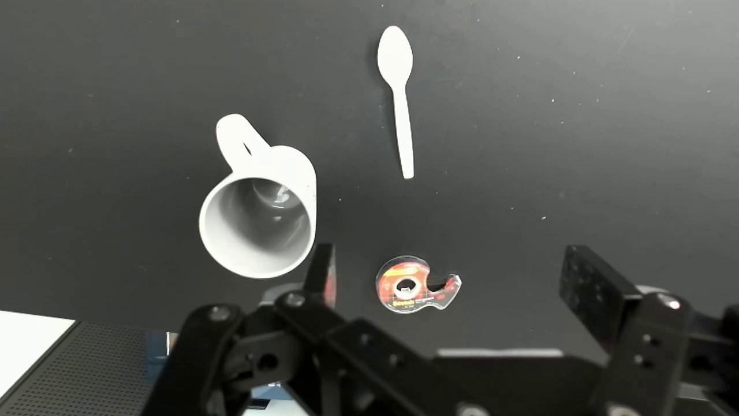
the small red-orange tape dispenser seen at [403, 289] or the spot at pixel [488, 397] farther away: the small red-orange tape dispenser seen at [403, 289]
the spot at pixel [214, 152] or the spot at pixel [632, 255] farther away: the spot at pixel [632, 255]
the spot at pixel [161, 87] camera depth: 39 cm
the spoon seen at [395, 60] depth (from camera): 39 cm
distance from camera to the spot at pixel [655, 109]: 43 cm
